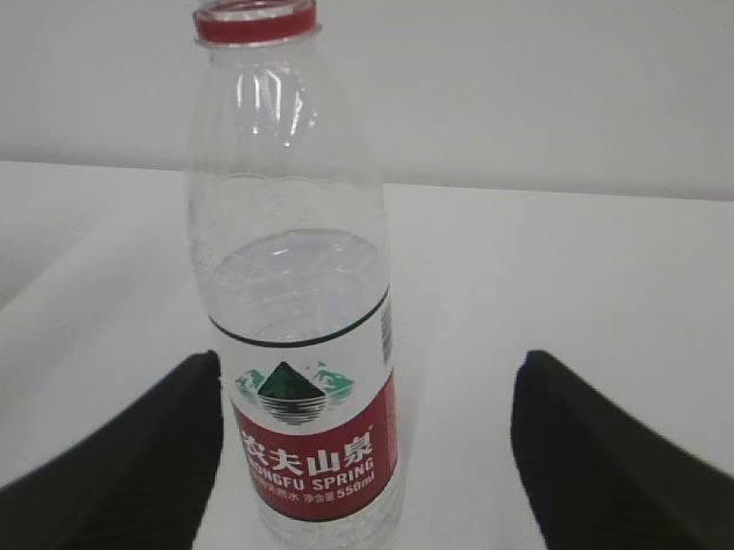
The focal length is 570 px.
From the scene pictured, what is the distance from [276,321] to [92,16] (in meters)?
0.442

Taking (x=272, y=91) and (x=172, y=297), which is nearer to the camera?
(x=272, y=91)

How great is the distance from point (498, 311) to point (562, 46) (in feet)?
0.693

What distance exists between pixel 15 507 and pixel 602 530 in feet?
0.248

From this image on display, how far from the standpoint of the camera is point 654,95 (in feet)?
1.408

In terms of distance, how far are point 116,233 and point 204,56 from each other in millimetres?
167

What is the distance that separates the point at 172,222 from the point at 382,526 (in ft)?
1.079

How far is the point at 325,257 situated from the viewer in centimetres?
16.7

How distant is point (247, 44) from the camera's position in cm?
13.2

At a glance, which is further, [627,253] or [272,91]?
[627,253]

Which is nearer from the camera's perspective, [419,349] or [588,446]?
[588,446]

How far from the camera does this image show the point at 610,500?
0.259 ft

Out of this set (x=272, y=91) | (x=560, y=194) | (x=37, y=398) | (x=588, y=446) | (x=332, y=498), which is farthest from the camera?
(x=560, y=194)

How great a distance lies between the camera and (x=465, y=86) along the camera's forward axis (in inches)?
17.84

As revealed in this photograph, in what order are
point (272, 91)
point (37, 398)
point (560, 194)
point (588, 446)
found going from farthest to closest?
1. point (560, 194)
2. point (37, 398)
3. point (272, 91)
4. point (588, 446)

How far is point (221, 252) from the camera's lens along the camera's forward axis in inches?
6.53

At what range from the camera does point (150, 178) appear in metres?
0.554

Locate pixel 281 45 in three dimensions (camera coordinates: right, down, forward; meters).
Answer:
(-0.020, -0.055, 0.135)

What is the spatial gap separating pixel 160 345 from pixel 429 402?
0.172 m

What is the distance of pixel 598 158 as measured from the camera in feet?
1.538

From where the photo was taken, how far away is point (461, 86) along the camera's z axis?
1.488ft

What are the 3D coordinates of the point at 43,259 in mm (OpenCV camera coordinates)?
(-252, -12, 449)

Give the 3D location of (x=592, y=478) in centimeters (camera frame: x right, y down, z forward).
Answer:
(3.2, 2.9, 8.4)
